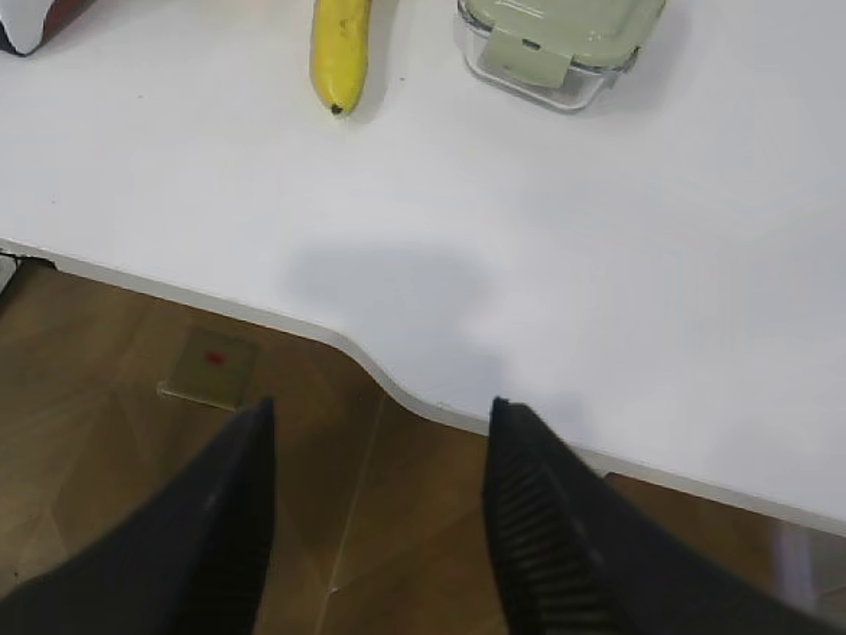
vertical end effector jog to the banana at pixel x=344, y=5 in wrist frame: 6.0 centimeters up
sideways alignment to the banana at pixel x=344, y=5: 1.4 centimeters left
remaining stroke from the gripper tips to the banana at pixel x=344, y=5: 34.1 centimeters
